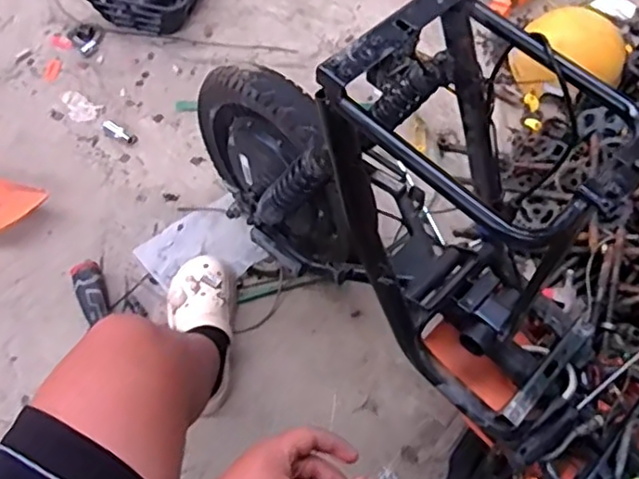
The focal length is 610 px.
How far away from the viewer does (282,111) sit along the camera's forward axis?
0.88 meters

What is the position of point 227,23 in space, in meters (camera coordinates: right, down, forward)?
(-0.240, -0.561, 1.591)

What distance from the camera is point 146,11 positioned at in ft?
4.94

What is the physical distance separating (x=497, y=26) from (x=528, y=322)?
1.550 feet

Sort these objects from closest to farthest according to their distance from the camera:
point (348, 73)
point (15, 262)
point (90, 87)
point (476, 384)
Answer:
point (348, 73)
point (476, 384)
point (15, 262)
point (90, 87)

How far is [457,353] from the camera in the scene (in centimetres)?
93.3

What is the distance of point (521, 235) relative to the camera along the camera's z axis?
54.3 cm

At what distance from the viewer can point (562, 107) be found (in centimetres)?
149.9

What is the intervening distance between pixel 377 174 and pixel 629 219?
24.16 inches

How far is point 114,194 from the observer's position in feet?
4.25

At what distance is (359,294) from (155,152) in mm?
555

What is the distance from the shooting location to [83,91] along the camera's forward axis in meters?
1.42

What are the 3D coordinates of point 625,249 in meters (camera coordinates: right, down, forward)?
(0.624, 0.021, 1.269)

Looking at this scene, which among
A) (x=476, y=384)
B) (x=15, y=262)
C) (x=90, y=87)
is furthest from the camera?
(x=90, y=87)

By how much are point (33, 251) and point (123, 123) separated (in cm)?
36.0

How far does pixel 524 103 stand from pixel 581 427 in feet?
3.09

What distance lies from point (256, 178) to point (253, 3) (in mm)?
788

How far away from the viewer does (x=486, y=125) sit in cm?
79.1

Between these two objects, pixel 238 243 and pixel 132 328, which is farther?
pixel 238 243

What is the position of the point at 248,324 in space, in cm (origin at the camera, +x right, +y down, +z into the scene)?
(-13.8, 16.3, 117.3)

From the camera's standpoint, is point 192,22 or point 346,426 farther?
point 192,22

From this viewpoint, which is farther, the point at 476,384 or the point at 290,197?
the point at 476,384

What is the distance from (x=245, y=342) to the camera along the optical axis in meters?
1.16
